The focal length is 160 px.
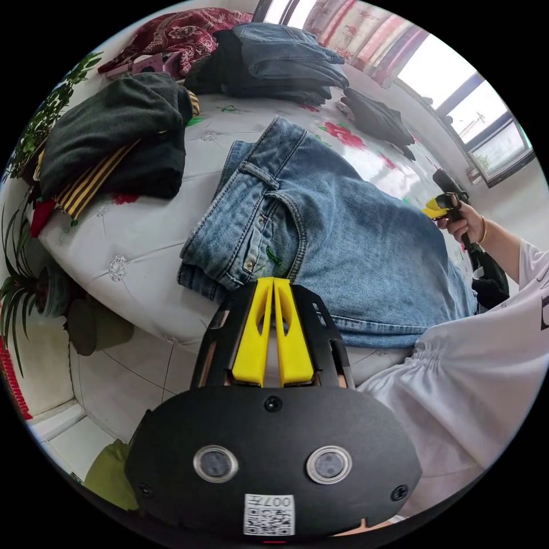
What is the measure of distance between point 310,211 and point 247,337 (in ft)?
0.511

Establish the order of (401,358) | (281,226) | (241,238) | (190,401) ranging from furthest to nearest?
(401,358) → (281,226) → (241,238) → (190,401)

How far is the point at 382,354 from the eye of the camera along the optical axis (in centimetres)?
19.8

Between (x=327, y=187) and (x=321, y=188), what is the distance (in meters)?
0.013

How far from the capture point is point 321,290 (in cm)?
17.8

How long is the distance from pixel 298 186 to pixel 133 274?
229 millimetres

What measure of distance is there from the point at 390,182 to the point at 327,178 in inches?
10.86

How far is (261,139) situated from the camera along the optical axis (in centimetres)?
14.1

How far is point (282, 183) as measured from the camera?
0.172m

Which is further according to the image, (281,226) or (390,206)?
(390,206)

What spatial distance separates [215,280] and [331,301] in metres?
0.128

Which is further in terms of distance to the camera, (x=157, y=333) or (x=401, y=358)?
(x=401, y=358)

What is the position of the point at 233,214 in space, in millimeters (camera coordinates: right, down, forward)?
(-41, -62, 143)

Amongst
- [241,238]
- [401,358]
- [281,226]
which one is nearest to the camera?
[241,238]

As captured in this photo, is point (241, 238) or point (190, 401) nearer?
point (190, 401)

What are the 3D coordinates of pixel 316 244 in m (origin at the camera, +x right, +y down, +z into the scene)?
(0.046, -0.041, 0.180)

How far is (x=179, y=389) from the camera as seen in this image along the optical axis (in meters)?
0.749

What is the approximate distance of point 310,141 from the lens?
0.516 ft

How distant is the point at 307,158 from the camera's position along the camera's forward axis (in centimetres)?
17.0

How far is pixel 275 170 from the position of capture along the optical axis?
16.3cm

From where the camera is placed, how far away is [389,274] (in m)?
0.217

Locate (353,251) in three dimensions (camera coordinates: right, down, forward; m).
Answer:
(0.106, -0.039, 0.205)

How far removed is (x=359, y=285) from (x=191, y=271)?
0.658 feet
